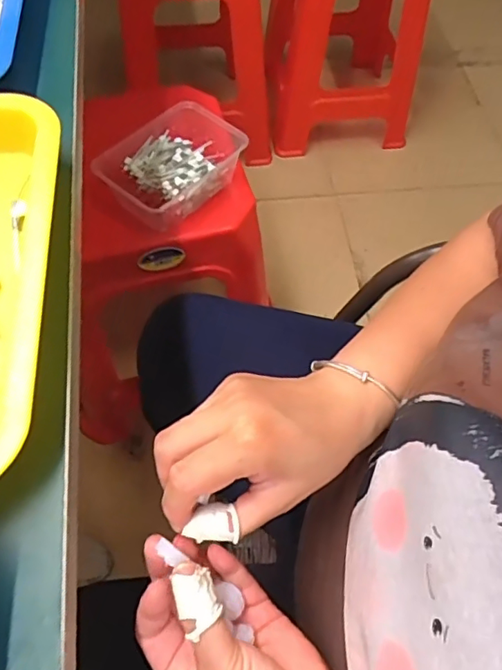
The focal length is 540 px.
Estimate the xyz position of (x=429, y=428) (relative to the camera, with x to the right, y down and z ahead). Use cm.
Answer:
(9.3, 4.9, 27.7)

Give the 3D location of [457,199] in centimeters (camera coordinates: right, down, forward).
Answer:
(52.2, -34.3, 133.6)

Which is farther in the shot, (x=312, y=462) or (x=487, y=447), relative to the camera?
(x=312, y=462)

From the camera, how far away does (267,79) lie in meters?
1.261

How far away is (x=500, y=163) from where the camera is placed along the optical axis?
4.589ft

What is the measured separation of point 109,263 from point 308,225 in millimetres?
689

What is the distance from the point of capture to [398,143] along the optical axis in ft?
4.559

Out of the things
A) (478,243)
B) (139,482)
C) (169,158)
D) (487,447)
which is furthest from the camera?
(139,482)

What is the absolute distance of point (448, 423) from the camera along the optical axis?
265mm

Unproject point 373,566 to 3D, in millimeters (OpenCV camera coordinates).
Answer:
(66, 126, 291)

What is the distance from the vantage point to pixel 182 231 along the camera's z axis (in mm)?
675

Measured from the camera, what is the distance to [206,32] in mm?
1382

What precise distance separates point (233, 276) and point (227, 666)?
1.740 feet

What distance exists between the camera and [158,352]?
59.7cm

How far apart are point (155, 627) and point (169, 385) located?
30.6 centimetres

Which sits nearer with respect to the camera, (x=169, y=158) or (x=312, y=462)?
(x=312, y=462)

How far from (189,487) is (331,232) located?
3.481 feet

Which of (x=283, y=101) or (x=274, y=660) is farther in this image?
(x=283, y=101)

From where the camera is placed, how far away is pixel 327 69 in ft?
5.051

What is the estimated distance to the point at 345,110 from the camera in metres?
1.293

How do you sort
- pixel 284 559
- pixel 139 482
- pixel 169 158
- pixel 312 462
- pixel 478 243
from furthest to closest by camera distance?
1. pixel 139 482
2. pixel 169 158
3. pixel 284 559
4. pixel 478 243
5. pixel 312 462

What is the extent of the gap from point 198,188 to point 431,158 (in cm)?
94.8

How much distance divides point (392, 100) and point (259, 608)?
1.234 meters
